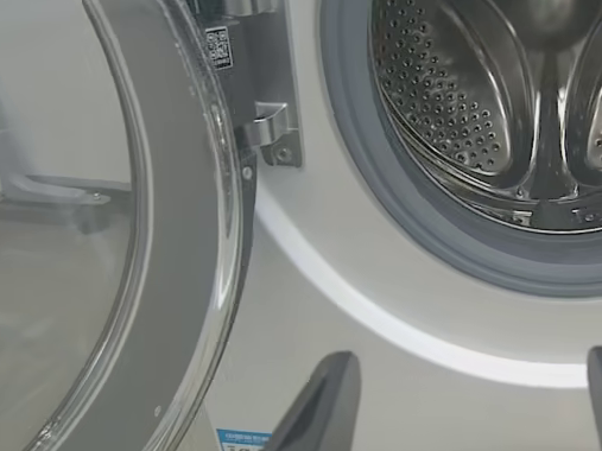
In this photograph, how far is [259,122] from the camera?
0.34m

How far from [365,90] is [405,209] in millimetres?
78

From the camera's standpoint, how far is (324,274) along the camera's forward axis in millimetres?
400

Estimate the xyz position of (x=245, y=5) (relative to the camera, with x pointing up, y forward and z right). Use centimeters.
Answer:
(10.7, 30.6, -2.5)

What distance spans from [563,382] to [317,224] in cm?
20.7

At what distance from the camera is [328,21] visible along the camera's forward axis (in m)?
0.32

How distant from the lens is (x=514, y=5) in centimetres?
50.4

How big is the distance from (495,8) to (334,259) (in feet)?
0.95

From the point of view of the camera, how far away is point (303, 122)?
355 millimetres

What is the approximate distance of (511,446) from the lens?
0.42 meters

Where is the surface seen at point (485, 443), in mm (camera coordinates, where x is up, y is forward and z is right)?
(-171, 430, 140)

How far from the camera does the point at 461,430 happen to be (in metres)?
0.43

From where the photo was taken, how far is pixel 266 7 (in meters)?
0.32

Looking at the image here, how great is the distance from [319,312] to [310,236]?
53 mm

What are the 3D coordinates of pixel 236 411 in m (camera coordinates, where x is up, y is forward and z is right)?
(-0.146, 0.479, -0.048)

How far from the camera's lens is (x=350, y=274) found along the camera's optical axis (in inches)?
15.85
